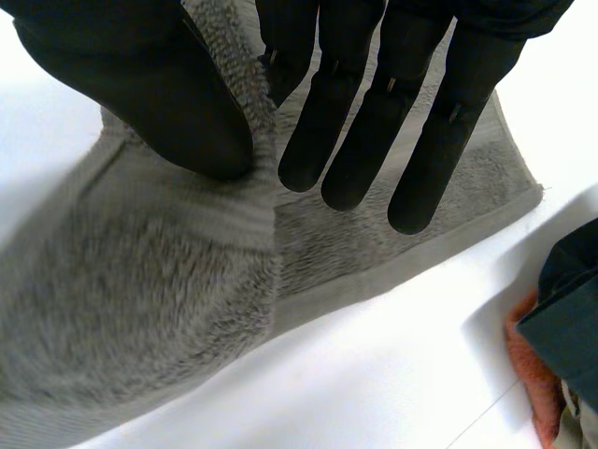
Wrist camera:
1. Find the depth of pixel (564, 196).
~13.1 in
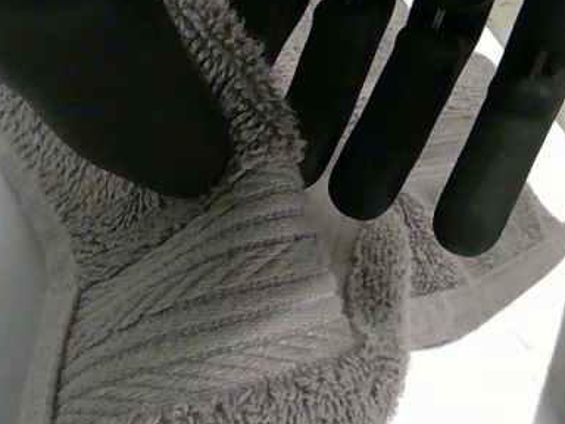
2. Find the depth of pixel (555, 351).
~11.2 in
